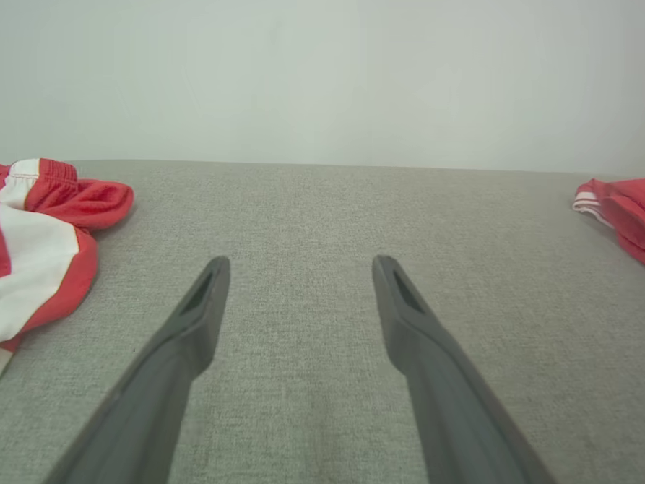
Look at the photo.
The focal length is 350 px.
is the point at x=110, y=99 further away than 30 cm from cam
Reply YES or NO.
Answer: YES
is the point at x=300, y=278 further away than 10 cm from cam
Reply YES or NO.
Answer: YES
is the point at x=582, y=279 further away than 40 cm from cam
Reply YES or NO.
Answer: NO
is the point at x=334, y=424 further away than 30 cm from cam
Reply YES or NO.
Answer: NO
